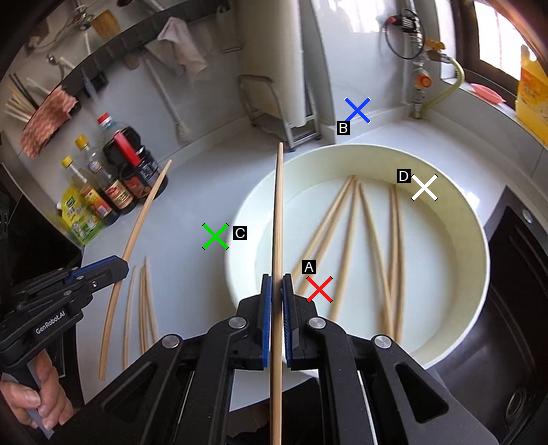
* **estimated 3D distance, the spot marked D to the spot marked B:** 250mm.
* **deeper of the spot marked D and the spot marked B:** The spot marked B.
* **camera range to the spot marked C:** 343mm.
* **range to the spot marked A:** 221mm.
